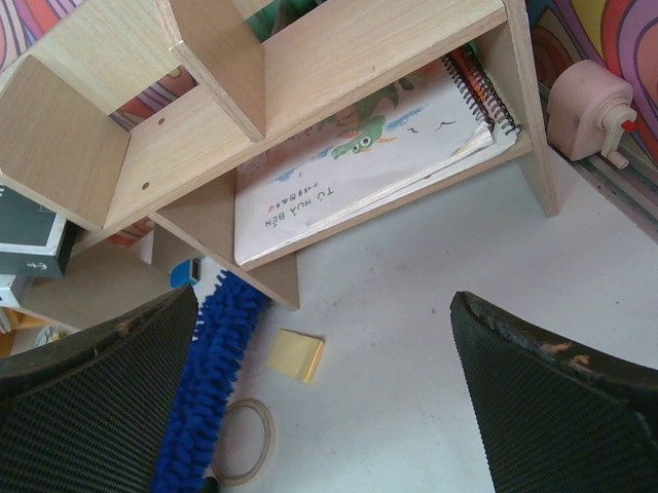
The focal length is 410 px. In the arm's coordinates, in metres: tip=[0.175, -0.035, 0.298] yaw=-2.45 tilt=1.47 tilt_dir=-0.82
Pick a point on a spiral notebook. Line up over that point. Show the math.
Spiral notebook: pixel (426, 123)
Spot straight below the gripper: (486, 428)
Gap right in the picture ≈ 0.021 m (measured parallel to the ground, though from here the point appears left of the landing spot)
Gap up in the picture ≈ 0.246 m
Picture right, in the arm's axes = (cos(yaw), sin(yaw)) = (cos(-2.45), sin(-2.45)) = (-0.770, -0.638)
Picture up, in the arm's axes = (-sin(yaw), cos(yaw)) = (0.638, -0.770)
Move = gap right * picture right + gap up * picture up = 0.021 * (-0.770, -0.638) + 0.246 * (0.638, -0.770) = (0.141, -0.203) m
Goal = tip + move = (0.175, -0.035) + (0.141, -0.203) = (0.316, -0.238) m
Distance to move = sqrt(0.141^2 + (-0.203)^2) = 0.247 m
Already lined up (within 0.02 m)? 0.247 >= 0.02, so no
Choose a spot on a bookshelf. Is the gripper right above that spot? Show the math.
Bookshelf: pixel (259, 92)
Spot straight below the gripper: (486, 428)
Gap right in the picture ≈ -0.086 m
Gap up in the picture ≈ 0.224 m
Picture right, in the arm's axes = (cos(yaw), sin(yaw)) = (cos(-2.45), sin(-2.45)) = (-0.770, -0.638)
Picture up, in the arm's axes = (-sin(yaw), cos(yaw)) = (0.638, -0.770)
Move = gap right * picture right + gap up * picture up = -0.086 * (-0.770, -0.638) + 0.224 * (0.638, -0.770) = (0.209, -0.118) m
Goal = tip + move = (0.175, -0.035) + (0.209, -0.118) = (0.384, -0.153) m
Distance to move = sqrt(0.209^2 + (-0.118)^2) = 0.240 m
Lined up (within 0.02 m)? 0.240 >= 0.02, so no
